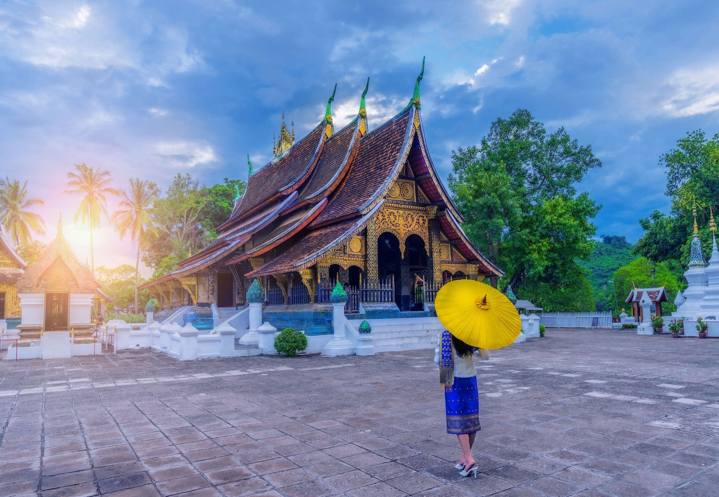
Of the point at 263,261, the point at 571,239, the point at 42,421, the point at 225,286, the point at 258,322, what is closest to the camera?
the point at 42,421

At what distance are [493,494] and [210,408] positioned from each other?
151 inches

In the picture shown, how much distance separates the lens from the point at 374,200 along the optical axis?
13.5 m

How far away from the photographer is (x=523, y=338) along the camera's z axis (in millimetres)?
16156

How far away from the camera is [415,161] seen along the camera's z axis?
15023 millimetres

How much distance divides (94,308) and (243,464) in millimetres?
47373

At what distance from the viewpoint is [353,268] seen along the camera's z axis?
658 inches

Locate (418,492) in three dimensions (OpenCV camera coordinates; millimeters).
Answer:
(395, 1648, 3041)

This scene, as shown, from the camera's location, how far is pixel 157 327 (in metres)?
15.6

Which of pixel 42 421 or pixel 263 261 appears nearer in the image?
pixel 42 421

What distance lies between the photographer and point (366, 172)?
15258 millimetres

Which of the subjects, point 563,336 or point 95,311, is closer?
point 563,336

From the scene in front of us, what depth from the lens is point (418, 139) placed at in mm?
14664

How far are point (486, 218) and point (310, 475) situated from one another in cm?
2381

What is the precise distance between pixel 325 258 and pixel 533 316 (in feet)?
35.6

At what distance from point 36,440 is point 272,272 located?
29.5 ft

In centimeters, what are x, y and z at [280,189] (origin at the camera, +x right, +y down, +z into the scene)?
(-315, -234, 1795)

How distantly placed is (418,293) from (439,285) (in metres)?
2.07

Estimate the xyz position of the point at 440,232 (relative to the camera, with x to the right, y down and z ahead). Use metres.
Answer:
(2.85, -0.57, 15.85)

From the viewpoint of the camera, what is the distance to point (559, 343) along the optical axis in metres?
15.2

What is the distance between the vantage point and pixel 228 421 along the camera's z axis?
16.4 ft

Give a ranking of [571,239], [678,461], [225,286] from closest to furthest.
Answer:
1. [678,461]
2. [225,286]
3. [571,239]

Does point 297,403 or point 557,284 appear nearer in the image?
point 297,403
